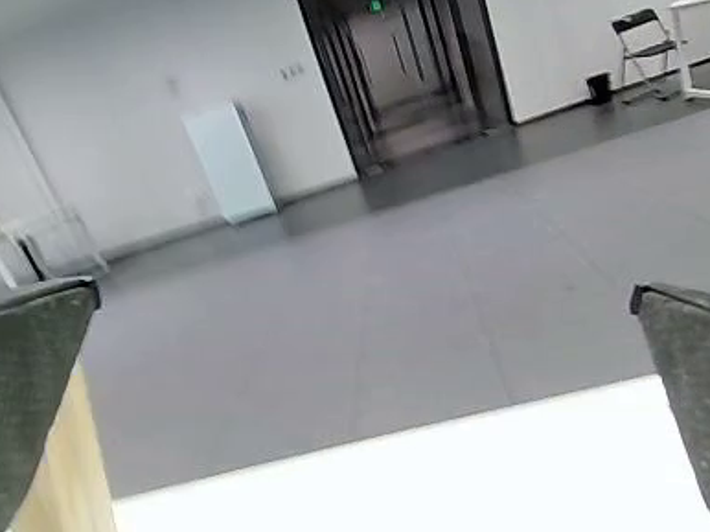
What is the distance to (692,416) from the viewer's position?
79 millimetres

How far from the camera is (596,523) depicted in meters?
0.312

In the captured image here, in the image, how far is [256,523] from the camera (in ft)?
1.339

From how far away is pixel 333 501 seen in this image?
0.404m

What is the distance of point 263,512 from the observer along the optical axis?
0.416 metres

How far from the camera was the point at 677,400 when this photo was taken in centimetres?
8.3

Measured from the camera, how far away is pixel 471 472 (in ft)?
1.251

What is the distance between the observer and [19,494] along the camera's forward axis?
0.076m

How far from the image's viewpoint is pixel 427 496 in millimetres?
376
